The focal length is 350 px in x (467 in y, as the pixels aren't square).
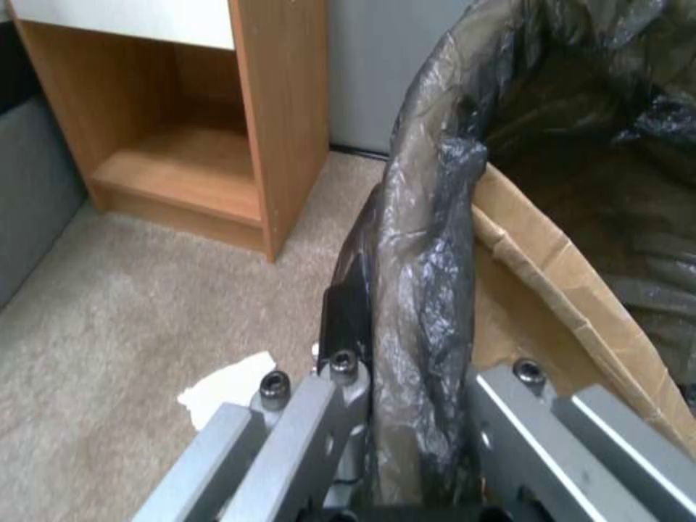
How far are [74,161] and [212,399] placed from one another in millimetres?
478

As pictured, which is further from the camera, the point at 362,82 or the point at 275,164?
the point at 362,82

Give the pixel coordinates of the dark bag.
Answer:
[427, 290]

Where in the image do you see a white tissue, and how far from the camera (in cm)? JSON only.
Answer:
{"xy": [228, 385], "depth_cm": 47.8}

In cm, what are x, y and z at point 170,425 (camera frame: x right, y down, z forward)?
(-22.8, 15.6, 45.8)

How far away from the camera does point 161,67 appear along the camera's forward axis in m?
0.787

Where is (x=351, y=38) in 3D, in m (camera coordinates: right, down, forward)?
(0.010, -0.338, 0.704)

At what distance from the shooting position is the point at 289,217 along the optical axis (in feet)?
2.177

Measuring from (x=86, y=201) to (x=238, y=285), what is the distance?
376 millimetres

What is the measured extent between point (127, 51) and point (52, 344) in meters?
0.446

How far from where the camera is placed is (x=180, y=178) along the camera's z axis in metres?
0.667

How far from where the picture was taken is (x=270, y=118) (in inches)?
20.84

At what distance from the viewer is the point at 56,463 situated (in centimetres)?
42.7

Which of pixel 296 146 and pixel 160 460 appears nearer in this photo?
pixel 160 460

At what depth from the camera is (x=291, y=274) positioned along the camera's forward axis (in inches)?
24.26

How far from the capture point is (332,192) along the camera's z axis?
0.752 m

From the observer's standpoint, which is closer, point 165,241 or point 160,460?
point 160,460

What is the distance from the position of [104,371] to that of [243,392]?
20.8cm

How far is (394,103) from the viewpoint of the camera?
75.6 centimetres
